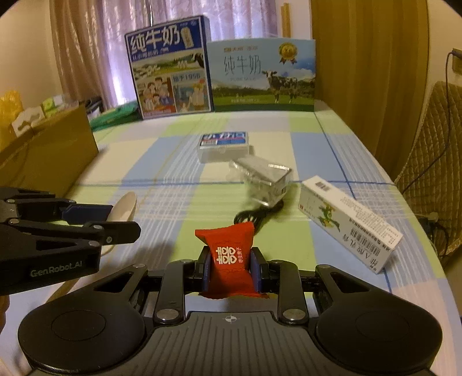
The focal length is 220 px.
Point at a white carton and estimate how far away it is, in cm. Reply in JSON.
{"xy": [363, 231], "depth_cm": 17.4}
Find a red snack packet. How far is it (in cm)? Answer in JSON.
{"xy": [230, 244], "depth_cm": 13.6}
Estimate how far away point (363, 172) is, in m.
0.301
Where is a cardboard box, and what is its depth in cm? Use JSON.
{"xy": [48, 157], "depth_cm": 27.8}
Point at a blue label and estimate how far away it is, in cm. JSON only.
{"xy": [225, 137], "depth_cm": 35.4}
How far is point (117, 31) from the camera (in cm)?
106.5
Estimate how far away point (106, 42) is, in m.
1.100
